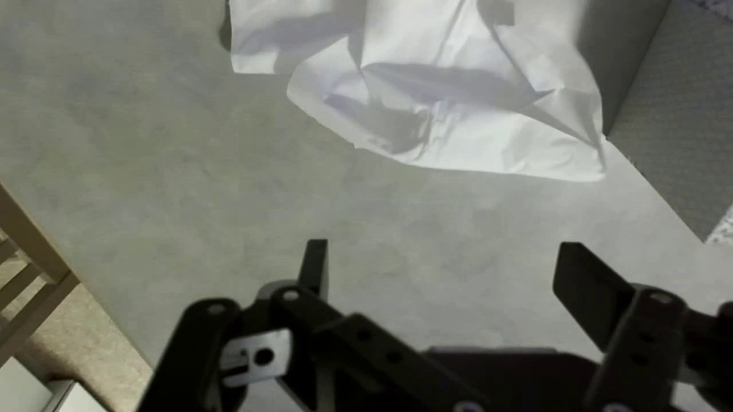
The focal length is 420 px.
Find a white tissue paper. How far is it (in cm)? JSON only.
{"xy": [426, 80], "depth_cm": 26.4}
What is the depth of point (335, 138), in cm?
35.8
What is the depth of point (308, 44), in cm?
28.8
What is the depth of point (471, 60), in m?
0.312
